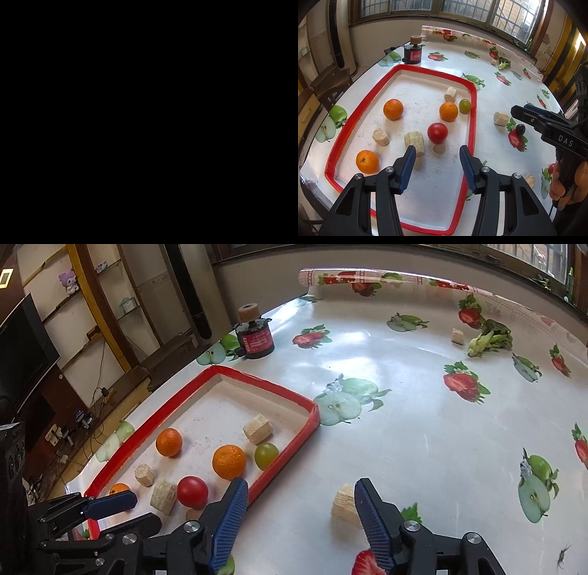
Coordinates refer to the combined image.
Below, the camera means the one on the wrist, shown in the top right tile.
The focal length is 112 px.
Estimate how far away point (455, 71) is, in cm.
32.2
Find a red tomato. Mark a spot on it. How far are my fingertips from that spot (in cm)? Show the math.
Where the fingertips would meet: at (437, 148), depth ~ 13.1 cm
Red tomato: at (437, 132), depth ~ 16.4 cm
Ahead = object depth - fingertip depth = 16.4 - 13.1 = 3.3 cm
Right of the fingertips ~ 0.1 cm
Down from the fingertips ~ -1.5 cm
Total distance = sqrt(ahead**2 + right**2 + down**2) = sqrt(3.3**2 + 0.1**2 + (-1.5)**2) = 3.6 cm
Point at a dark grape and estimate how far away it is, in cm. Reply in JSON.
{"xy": [520, 129], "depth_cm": 20.9}
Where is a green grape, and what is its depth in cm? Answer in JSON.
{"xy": [465, 105], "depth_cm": 21.2}
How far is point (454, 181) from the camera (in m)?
0.148
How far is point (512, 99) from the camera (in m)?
0.297
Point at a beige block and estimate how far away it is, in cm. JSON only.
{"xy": [501, 118], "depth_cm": 21.0}
